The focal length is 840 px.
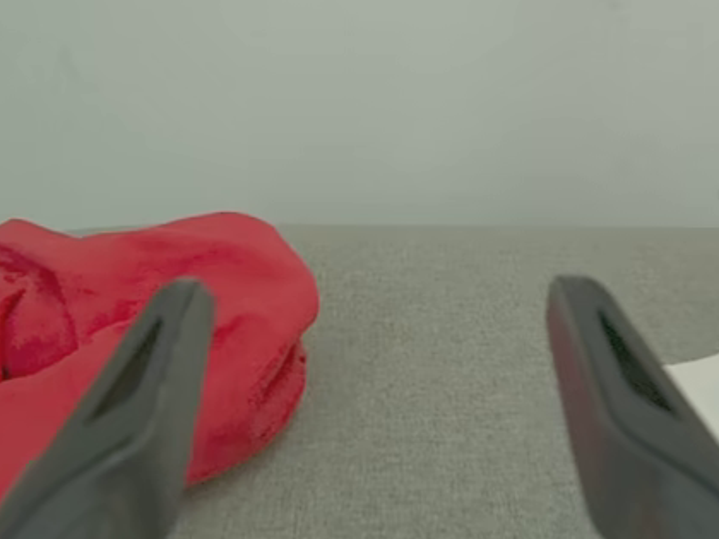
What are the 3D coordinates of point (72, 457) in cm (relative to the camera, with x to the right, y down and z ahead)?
(-2.5, 1.7, 7.7)

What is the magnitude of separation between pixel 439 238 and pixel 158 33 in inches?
12.84

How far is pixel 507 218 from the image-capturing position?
28.97 inches

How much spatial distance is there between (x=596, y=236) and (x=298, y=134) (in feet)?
1.028

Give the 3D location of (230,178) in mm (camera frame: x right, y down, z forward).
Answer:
(-111, -78, 719)

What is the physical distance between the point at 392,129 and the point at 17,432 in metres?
0.478

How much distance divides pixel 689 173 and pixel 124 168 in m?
0.480

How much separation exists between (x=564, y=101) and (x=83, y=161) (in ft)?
1.330

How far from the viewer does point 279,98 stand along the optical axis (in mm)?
677

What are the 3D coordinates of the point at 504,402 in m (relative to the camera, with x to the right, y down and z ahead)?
(0.052, 0.048, 0.315)

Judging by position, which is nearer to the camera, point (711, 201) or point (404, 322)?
point (404, 322)

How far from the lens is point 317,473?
0.288 m

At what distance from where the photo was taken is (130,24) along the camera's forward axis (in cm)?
64.5

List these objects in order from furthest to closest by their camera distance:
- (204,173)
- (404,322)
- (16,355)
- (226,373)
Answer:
(204,173) > (404,322) > (16,355) > (226,373)

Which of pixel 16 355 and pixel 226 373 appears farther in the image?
pixel 16 355

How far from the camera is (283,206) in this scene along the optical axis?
28.72 inches

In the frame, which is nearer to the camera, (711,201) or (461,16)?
(461,16)

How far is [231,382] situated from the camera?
0.878 feet

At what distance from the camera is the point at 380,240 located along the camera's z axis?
45.0cm

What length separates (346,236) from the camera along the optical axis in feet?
1.496

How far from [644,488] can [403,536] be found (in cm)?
19.8

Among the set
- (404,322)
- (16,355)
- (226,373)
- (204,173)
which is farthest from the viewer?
(204,173)

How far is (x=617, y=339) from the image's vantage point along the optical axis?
0.090 meters
